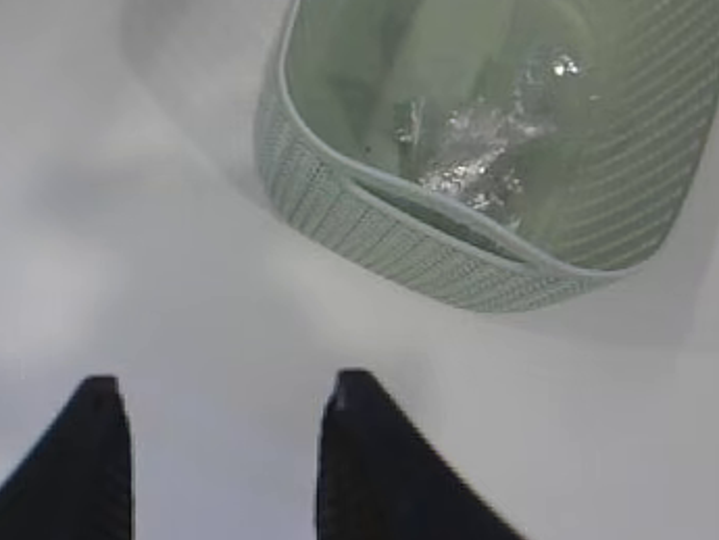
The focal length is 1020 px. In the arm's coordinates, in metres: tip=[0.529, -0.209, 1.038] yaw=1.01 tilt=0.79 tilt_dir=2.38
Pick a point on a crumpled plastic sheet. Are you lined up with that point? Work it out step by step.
Crumpled plastic sheet: pixel (478, 134)
Going straight down, the gripper lands at: (66, 510)
Offset right in the picture ≈ 0.154 m
Offset up in the picture ≈ 0.139 m
Picture right, in the arm's axes = (cos(yaw), sin(yaw)) = (cos(1.01), sin(1.01)) = (0.532, 0.847)
Picture up, in the arm's axes = (-sin(yaw), cos(yaw)) = (-0.847, 0.532)
Move = offset right * picture right + offset up * picture up = 0.154 * (0.532, 0.847) + 0.139 * (-0.847, 0.532) = (-0.036, 0.204) m
New position = tip + move = (0.529, -0.209) + (-0.036, 0.204) = (0.493, -0.005) m
Distance to move = sqrt((-0.036)^2 + 0.204^2) = 0.207 m
Lined up (within 0.02 m)? 0.207 >= 0.02, so no
